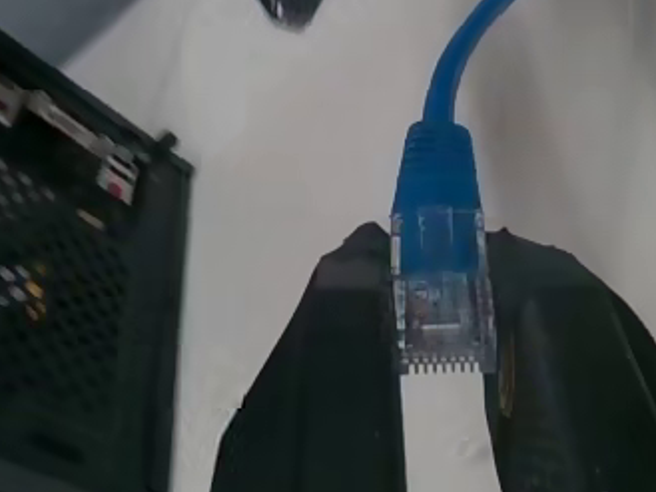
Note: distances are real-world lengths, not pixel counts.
distance the spot at pixel 345,315 to the spot at pixel 539,403 = 20 millimeters
camera depth of the spot at pixel 68,433 = 262 millimeters
distance from camera to the spot at pixel 445,190 = 97 millimeters
farther object (the spot at pixel 649,433 | the spot at pixel 479,240) = The spot at pixel 479,240
